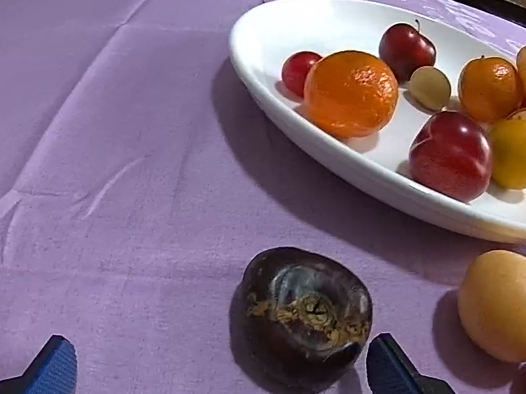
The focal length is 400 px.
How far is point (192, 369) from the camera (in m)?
0.125
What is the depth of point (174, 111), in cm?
21.7
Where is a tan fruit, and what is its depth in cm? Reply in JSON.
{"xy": [514, 305], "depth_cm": 10.6}
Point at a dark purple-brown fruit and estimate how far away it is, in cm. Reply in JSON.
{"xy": [303, 318], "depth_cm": 11.5}
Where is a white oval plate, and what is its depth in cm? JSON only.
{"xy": [325, 17], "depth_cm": 27.3}
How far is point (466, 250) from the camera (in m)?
0.162
